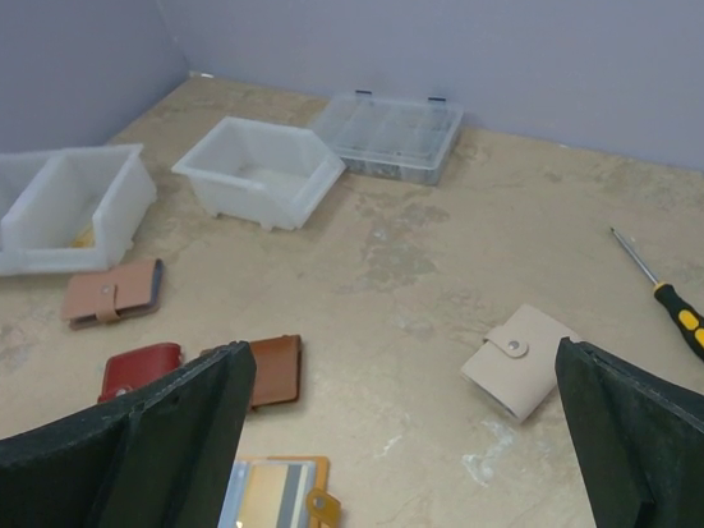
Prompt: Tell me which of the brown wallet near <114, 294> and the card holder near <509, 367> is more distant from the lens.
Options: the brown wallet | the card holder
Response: the brown wallet

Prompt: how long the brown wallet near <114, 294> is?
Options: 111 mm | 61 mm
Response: 111 mm

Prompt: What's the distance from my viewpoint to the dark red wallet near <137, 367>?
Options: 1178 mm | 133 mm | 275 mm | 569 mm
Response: 569 mm

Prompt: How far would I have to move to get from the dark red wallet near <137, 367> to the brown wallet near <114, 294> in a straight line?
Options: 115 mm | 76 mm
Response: 115 mm

